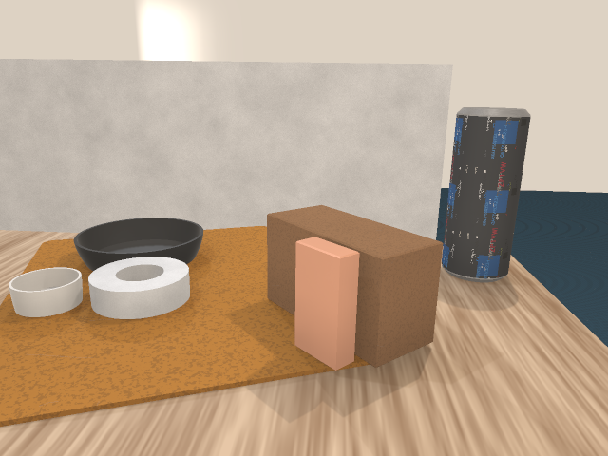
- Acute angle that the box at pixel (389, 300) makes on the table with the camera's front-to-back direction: 37 deg
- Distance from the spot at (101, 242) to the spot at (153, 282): 146 mm
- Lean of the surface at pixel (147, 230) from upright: 20 deg
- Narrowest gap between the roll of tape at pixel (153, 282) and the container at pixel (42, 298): 6 mm
